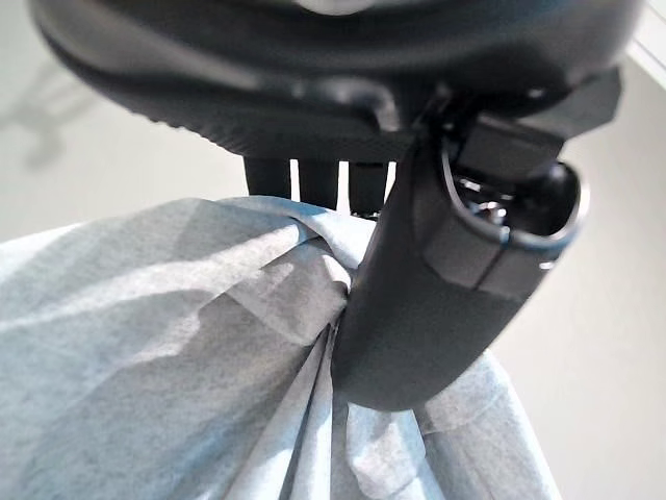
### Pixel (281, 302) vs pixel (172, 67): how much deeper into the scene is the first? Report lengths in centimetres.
Around 5.4 centimeters deeper.

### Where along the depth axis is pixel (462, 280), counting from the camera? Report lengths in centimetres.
Approximately 5.3 centimeters.

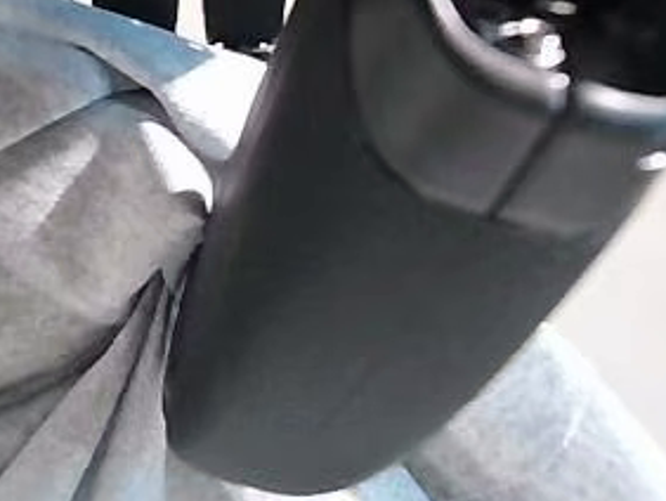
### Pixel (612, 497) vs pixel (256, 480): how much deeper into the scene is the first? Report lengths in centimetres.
Around 3.0 centimeters deeper.

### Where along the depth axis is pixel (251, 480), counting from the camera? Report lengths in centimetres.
Approximately 9.0 centimeters.

